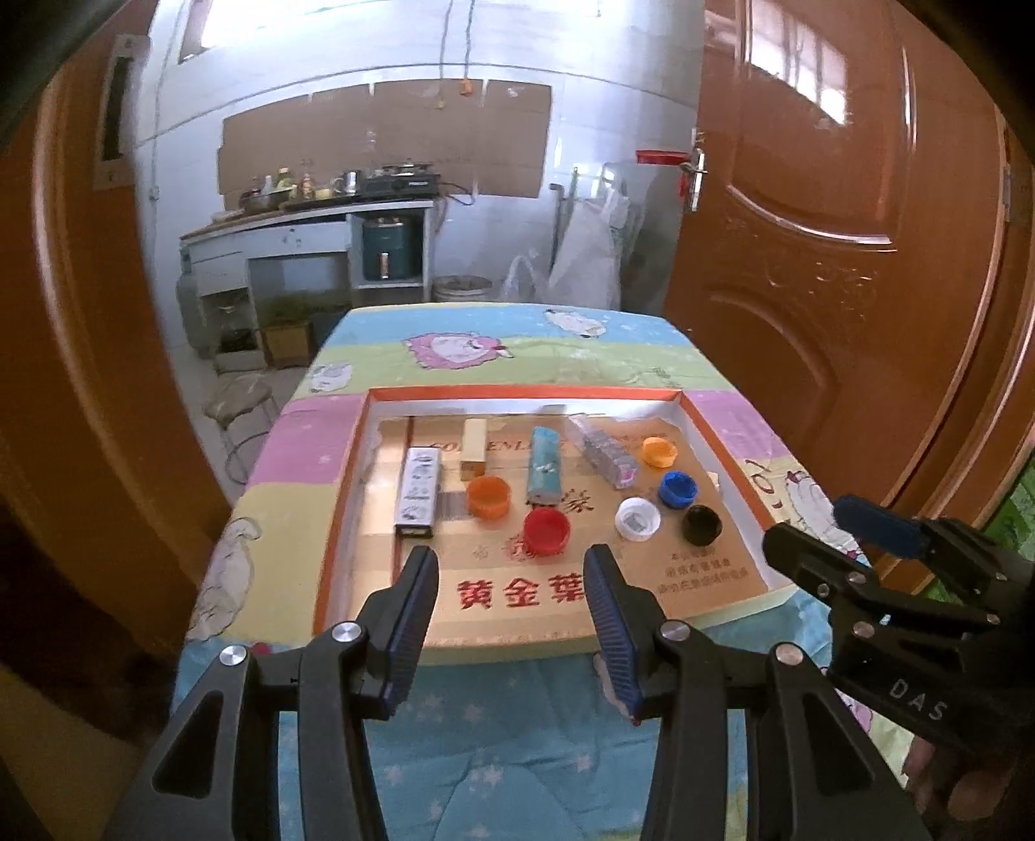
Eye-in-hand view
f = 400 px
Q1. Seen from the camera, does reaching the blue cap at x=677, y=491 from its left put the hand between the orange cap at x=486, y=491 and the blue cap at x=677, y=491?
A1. yes

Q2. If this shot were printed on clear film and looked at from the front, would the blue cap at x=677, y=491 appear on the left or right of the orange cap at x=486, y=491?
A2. right

